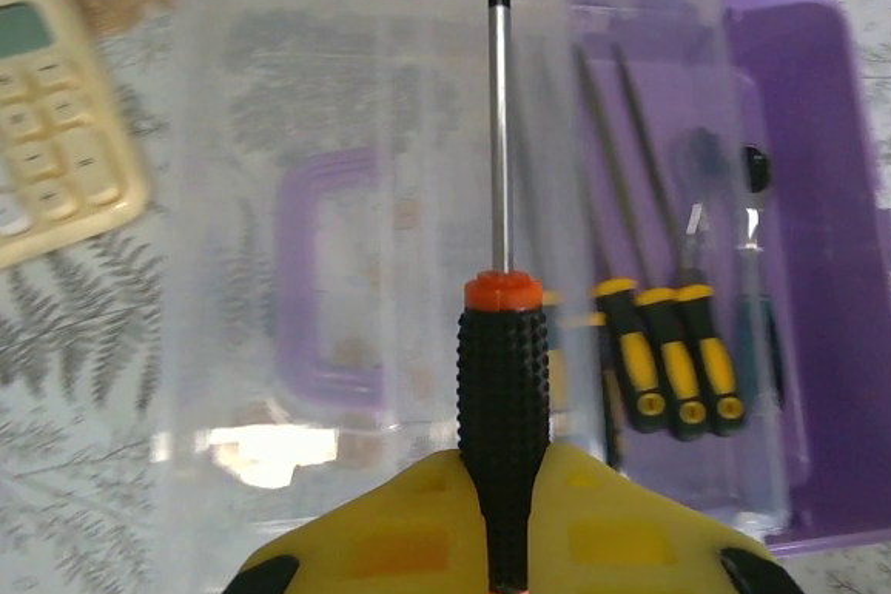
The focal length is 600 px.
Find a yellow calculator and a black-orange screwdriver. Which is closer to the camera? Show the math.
Yellow calculator: pixel (54, 125), depth ≈ 26.5 cm
Black-orange screwdriver: pixel (501, 372), depth ≈ 8.4 cm
Depths: 8.4 < 26.5
Closer to the camera: black-orange screwdriver
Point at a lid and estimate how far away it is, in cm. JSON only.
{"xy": [309, 125], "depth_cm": 31.1}
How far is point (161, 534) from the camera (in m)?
0.266
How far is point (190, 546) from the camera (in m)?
0.267
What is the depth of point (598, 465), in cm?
8.5
